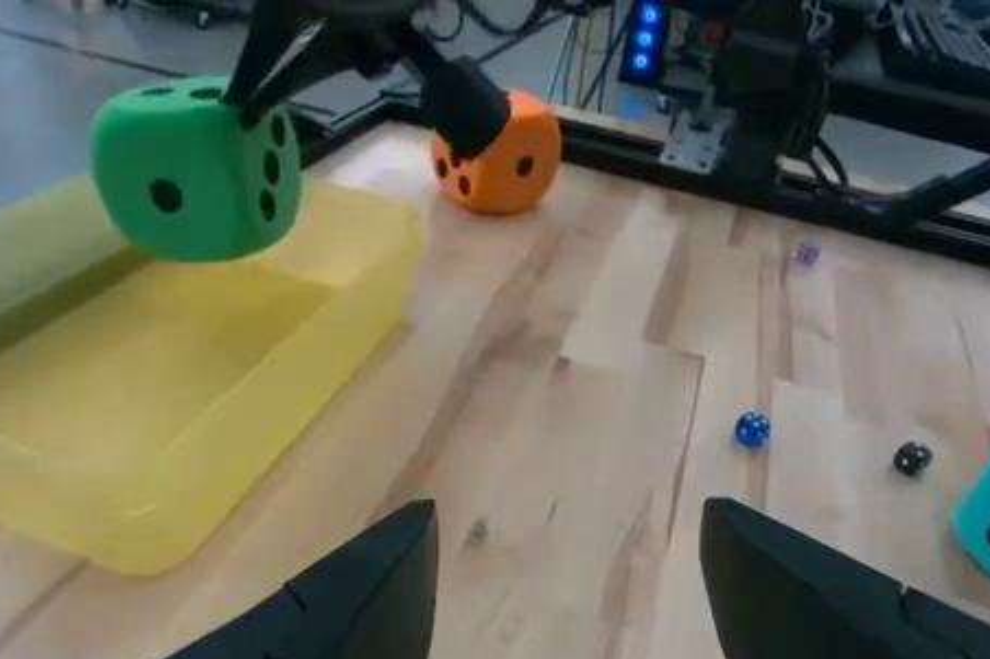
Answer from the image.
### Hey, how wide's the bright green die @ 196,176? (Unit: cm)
10.1

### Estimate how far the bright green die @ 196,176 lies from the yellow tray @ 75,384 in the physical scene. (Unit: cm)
12.4

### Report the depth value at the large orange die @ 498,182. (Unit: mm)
563

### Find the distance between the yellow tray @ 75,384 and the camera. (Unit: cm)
36.1

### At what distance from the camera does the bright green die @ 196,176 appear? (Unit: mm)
348

